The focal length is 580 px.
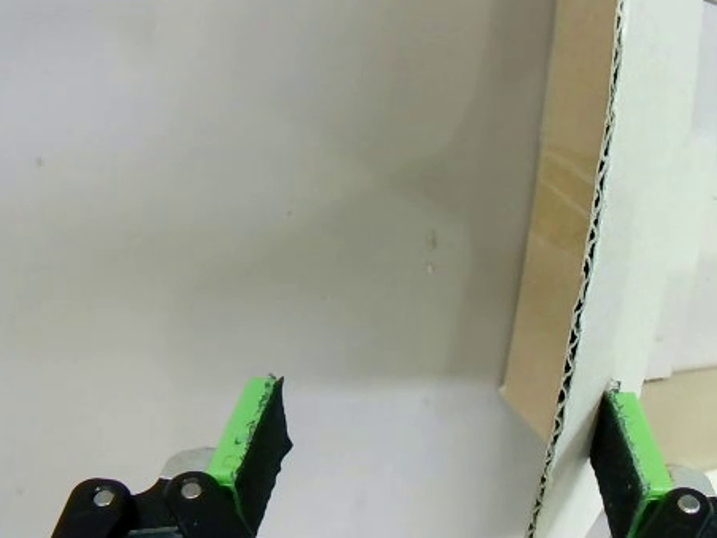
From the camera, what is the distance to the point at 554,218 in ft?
0.910

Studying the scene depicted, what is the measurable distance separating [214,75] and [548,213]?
0.176m

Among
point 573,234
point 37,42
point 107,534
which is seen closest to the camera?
point 107,534

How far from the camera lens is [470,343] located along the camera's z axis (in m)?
0.309

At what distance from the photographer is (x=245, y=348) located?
0.278m

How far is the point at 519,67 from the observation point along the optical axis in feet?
0.890

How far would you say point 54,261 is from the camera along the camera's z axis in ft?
0.802

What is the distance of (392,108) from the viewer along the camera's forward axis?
0.862ft

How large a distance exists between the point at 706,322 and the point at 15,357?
0.422 m

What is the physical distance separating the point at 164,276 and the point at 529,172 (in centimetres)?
19.0

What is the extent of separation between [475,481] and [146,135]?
0.891 feet

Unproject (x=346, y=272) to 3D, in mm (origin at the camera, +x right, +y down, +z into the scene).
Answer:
(-6, 2, 280)

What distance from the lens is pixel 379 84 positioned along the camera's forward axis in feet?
0.848

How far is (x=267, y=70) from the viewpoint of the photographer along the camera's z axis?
0.245 m

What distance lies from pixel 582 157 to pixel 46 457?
0.315 metres

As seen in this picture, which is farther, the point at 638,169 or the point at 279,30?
the point at 279,30

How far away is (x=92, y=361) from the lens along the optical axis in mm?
262

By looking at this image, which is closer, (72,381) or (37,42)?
(37,42)

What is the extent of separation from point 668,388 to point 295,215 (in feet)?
0.832

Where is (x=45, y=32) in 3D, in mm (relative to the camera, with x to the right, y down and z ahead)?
(-141, -103, 215)

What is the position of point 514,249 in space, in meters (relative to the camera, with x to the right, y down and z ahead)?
(0.083, -0.010, 0.299)

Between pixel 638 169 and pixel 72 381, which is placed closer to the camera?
pixel 638 169

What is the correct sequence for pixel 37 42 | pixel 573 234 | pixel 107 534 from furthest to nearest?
pixel 573 234 > pixel 37 42 > pixel 107 534
